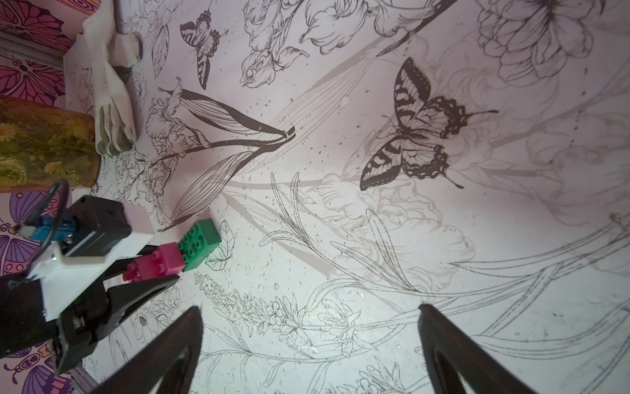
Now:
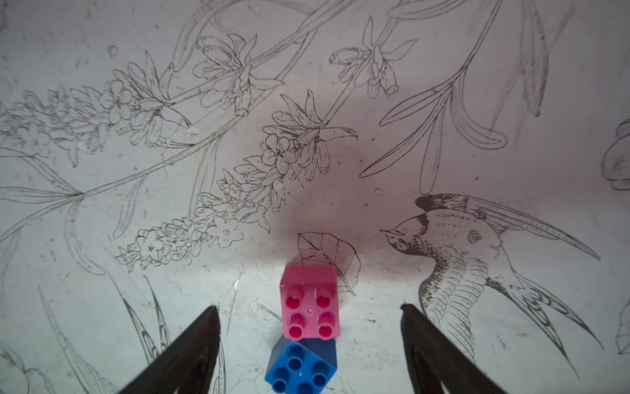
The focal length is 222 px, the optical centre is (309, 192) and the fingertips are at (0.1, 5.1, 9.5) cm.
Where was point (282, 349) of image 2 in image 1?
out of view
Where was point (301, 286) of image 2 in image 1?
out of view
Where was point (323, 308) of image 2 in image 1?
out of view
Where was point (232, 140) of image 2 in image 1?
[337, 368]
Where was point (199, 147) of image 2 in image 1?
[316, 361]
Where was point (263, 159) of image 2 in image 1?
[357, 391]
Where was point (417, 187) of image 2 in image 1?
out of view
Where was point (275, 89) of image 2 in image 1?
[370, 350]
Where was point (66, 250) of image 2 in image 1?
[239, 378]
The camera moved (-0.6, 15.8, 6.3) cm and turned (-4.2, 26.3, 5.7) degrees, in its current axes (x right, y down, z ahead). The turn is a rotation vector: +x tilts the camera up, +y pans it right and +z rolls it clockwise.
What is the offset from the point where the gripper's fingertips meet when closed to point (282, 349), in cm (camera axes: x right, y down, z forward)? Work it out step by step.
Match in image 1: out of view, so can't triangulate
Estimated depth: about 13.1 cm
Right of the camera: about -1.6 cm
Down from the camera: about 8.6 cm
Offset = (right, down, depth) - fingertips = (-1.6, 8.6, 13.1) - (0.1, 5.1, 9.5) = (-1.7, 3.5, 3.6) cm
Between the fingers? no
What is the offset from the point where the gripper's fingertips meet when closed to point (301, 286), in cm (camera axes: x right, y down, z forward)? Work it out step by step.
Match in image 1: out of view, so can't triangulate
Estimated depth: about 12.2 cm
Right of the camera: about -0.5 cm
Down from the camera: about 4.8 cm
Offset = (right, down, depth) - fingertips = (-0.5, 4.8, 12.2) - (0.1, 5.1, 9.5) = (-0.6, -0.3, 2.7) cm
Between the fingers? no
